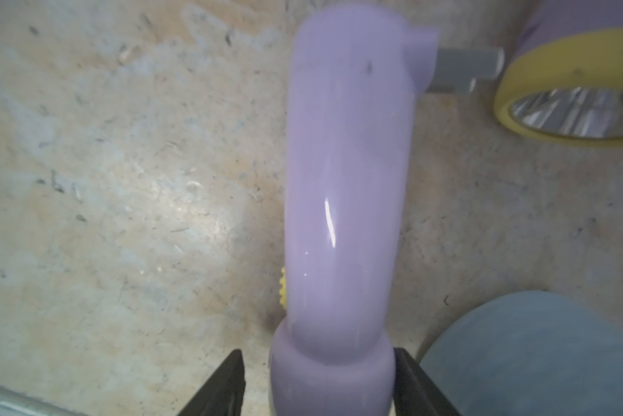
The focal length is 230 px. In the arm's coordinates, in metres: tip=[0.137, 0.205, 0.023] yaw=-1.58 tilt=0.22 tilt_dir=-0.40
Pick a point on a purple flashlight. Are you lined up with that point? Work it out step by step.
Purple flashlight: pixel (587, 61)
Spot straight below the gripper: (319, 329)
Offset right in the image ≈ 0.059 m
Offset up in the image ≈ 0.094 m
Image right, in the arm's axes = (cos(yaw), sin(yaw)) = (cos(-1.58), sin(-1.58)) = (-0.009, -1.000)
Image up, in the arm's axes = (-sin(yaw), cos(yaw)) = (1.000, -0.009)
Move = offset right × image right + offset up × image up = 0.059 × (-0.009, -1.000) + 0.094 × (1.000, -0.009) = (0.093, -0.060) m
Target = tip + move = (0.137, 0.205) + (0.093, -0.060) = (0.230, 0.145) m
Distance to move = √(0.093² + (-0.060)²) = 0.111 m
Lined up (within 0.02 m)? 0.111 ≥ 0.02, so no
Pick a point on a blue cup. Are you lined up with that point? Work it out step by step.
Blue cup: pixel (531, 359)
Spot straight below the gripper: (319, 329)
Offset right in the image ≈ 0.079 m
Offset up in the image ≈ 0.005 m (measured in the arm's xy plane; from this camera angle, the point appears below the landing spot)
Image right, in the arm's axes = (cos(yaw), sin(yaw)) = (cos(-1.58), sin(-1.58)) = (-0.009, -1.000)
Image up, in the arm's axes = (-sin(yaw), cos(yaw)) = (1.000, -0.009)
Move = offset right × image right + offset up × image up = 0.079 × (-0.009, -1.000) + 0.005 × (1.000, -0.009) = (0.004, -0.079) m
Target = tip + move = (0.137, 0.205) + (0.004, -0.079) = (0.141, 0.126) m
Distance to move = √(0.004² + (-0.079)²) = 0.079 m
Lined up (within 0.02 m)? 0.079 ≥ 0.02, so no
